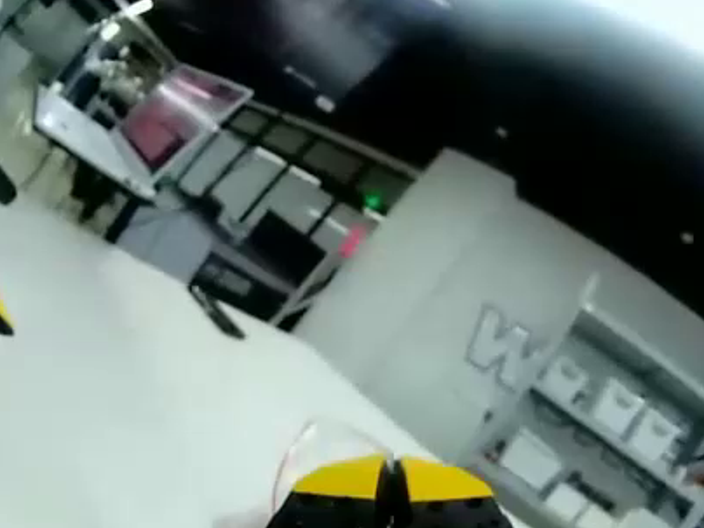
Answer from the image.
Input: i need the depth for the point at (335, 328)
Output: approx. 318 cm
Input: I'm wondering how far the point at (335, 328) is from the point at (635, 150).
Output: approx. 290 cm
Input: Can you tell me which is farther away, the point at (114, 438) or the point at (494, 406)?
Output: the point at (494, 406)
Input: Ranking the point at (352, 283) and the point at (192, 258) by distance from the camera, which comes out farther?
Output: the point at (352, 283)
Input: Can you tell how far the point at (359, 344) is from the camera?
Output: approx. 304 cm
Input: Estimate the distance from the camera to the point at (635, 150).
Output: approx. 209 cm
